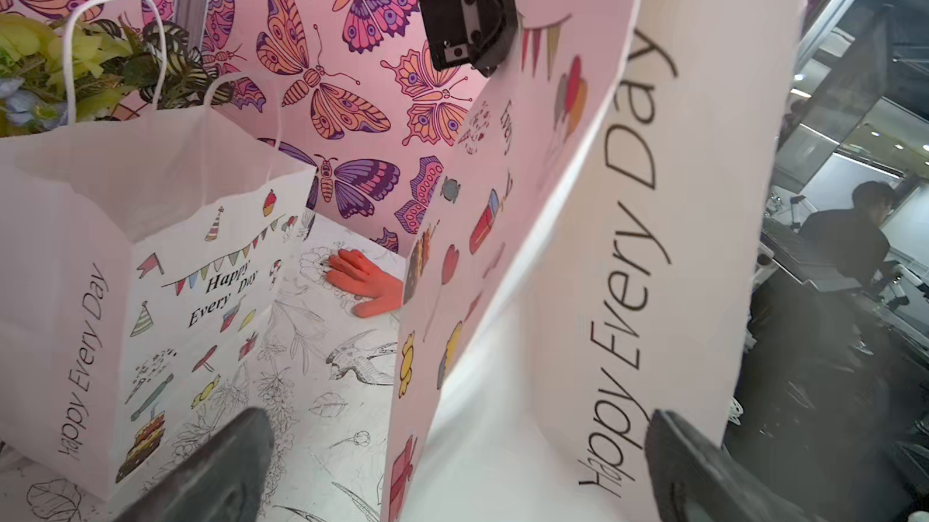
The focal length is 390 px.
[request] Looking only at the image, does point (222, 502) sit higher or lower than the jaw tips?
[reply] Lower.
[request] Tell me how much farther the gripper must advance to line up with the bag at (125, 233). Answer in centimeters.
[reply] 15.8cm.
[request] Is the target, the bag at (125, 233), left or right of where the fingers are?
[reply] Left.
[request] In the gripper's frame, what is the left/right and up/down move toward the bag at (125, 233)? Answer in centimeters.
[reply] 21.7cm to the left, then 3.9cm down.
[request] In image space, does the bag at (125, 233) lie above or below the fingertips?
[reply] Above.
